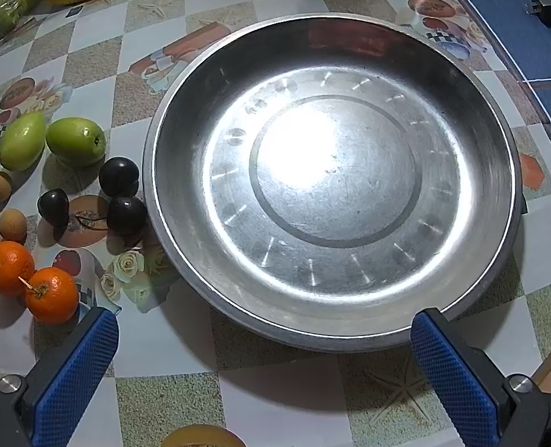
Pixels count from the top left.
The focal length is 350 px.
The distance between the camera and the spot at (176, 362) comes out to 18.4 cm.
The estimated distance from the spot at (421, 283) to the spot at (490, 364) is 11.8 cm.
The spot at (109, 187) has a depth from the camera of 21.0 cm.
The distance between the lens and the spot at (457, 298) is 15.6 cm.
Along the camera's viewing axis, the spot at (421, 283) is 18.7 cm out.
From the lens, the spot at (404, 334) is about 15.4 cm away.
